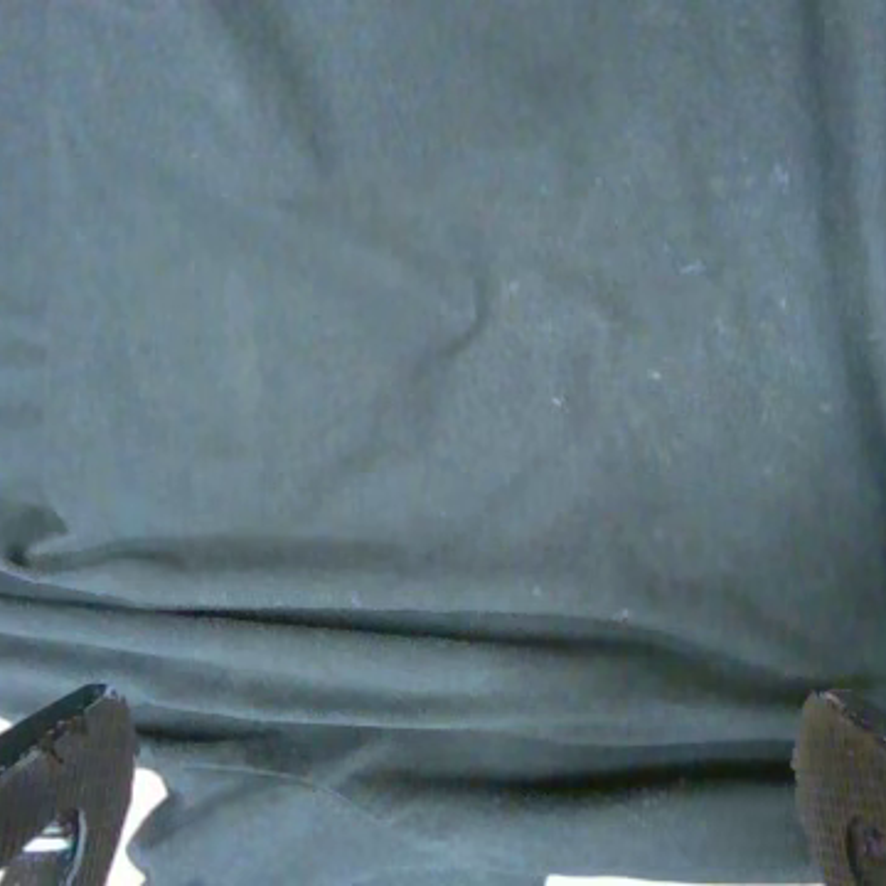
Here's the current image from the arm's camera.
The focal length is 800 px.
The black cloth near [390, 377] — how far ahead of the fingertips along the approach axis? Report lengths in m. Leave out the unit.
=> 0.165
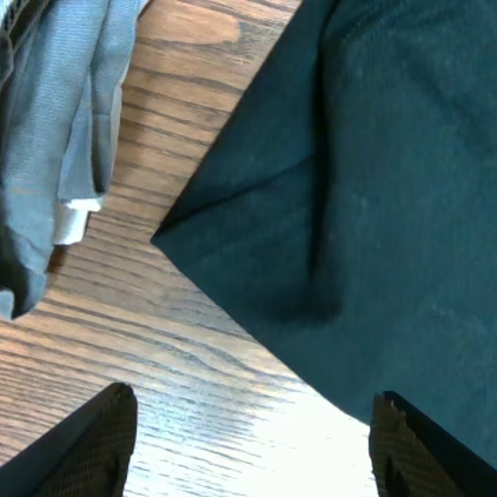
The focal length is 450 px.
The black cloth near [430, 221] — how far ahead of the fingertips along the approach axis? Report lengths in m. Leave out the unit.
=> 0.095
